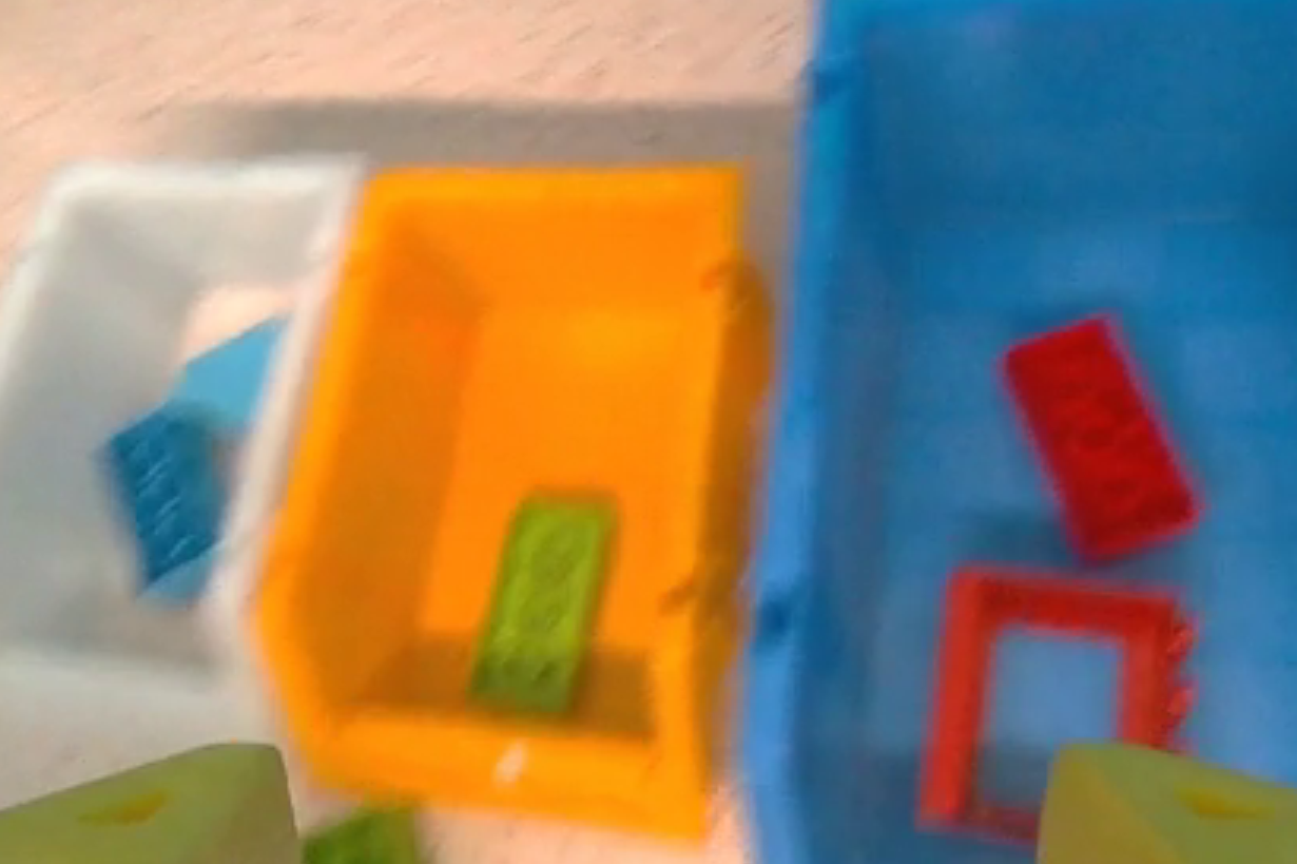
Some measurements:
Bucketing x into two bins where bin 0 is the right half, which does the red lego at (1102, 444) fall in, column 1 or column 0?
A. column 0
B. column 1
A.
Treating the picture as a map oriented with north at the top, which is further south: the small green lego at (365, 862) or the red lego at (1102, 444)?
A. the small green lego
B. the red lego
A.
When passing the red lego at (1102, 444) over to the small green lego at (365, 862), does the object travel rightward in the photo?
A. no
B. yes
A.
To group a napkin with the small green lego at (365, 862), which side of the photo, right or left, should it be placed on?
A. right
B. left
B.
